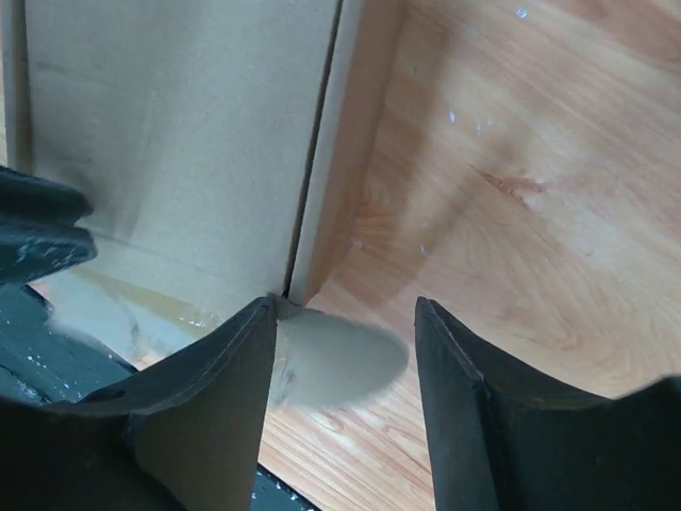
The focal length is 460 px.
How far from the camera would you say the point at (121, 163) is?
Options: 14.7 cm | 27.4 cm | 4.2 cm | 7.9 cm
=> 14.7 cm
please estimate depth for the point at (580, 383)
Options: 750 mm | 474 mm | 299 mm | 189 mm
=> 189 mm
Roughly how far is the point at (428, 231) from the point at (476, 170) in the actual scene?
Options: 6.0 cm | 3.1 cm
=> 3.1 cm
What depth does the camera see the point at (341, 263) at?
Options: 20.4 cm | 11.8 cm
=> 20.4 cm
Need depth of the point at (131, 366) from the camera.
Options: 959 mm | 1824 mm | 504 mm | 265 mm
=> 265 mm
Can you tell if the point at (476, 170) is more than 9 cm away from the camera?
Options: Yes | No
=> Yes
